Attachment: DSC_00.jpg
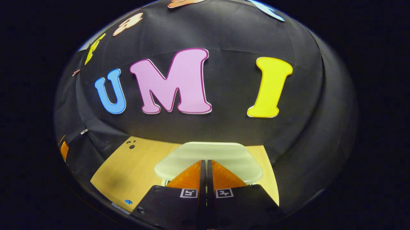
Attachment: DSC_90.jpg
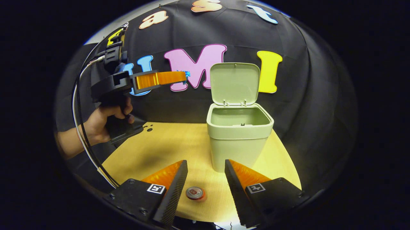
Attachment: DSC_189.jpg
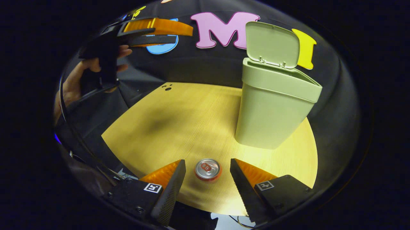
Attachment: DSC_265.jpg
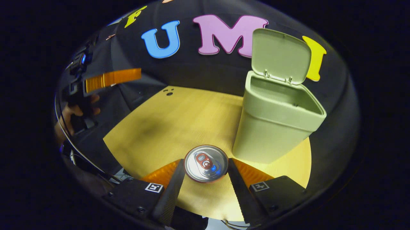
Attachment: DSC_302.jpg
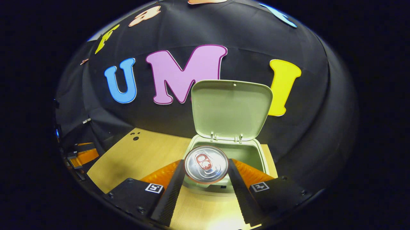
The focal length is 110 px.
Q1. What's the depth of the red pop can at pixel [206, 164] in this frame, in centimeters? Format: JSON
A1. {"value_cm": 12}

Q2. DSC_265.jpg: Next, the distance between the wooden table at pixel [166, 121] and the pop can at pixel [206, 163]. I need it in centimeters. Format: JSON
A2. {"value_cm": 44}

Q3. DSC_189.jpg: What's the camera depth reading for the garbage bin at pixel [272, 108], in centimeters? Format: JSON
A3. {"value_cm": 19}

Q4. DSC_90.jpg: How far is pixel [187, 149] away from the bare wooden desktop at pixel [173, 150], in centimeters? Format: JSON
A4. {"value_cm": 9}

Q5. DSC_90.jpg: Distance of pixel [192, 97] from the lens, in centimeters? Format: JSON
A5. {"value_cm": 62}

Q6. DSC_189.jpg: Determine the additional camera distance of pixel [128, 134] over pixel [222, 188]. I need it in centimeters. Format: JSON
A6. {"value_cm": 19}

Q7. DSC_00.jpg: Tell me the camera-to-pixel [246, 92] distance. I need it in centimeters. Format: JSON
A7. {"value_cm": 35}

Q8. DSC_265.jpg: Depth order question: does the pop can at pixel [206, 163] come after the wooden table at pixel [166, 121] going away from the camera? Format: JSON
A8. {"value": false}

